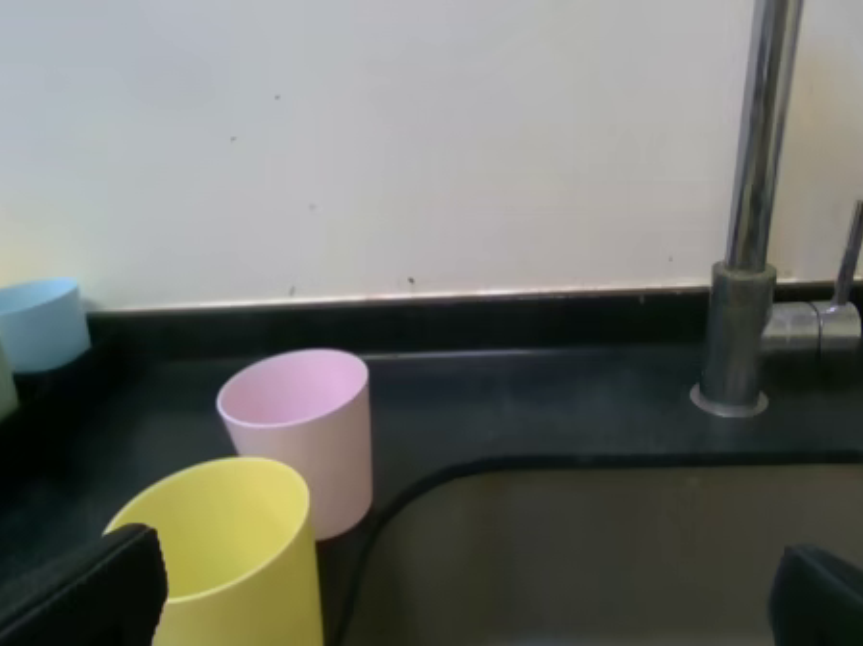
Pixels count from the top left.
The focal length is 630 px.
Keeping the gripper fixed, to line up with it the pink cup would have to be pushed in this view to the right.
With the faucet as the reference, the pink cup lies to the left in the picture.
